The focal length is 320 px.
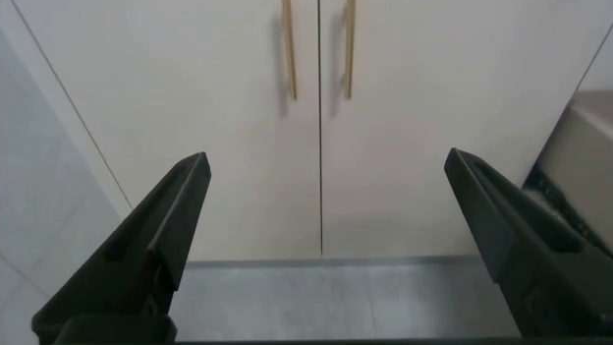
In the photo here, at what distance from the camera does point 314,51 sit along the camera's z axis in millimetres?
418

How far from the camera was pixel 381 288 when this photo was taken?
773 mm

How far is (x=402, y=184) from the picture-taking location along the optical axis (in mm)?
575

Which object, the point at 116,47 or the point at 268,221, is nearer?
the point at 116,47

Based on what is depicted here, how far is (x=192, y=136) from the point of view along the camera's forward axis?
500 mm

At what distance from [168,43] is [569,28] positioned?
508 mm

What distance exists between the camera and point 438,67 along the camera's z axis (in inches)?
17.06

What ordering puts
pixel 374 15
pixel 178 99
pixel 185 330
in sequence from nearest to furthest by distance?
pixel 374 15
pixel 178 99
pixel 185 330

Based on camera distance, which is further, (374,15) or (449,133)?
(449,133)

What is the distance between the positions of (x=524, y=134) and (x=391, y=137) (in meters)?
0.212

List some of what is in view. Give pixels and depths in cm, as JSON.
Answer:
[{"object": "grey tiled floor", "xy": [316, 300], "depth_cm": 75.5}, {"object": "cabinet doors", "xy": [312, 112], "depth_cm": 47.7}]

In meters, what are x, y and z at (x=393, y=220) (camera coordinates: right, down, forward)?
(0.173, 0.097, 0.641)

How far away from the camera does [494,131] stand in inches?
19.81

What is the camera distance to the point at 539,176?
0.560 m

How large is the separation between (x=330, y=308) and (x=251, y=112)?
1.650ft

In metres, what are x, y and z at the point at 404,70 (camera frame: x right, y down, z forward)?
(0.132, -0.139, 0.436)

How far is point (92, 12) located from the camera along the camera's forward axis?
38.1cm

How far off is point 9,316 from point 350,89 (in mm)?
530
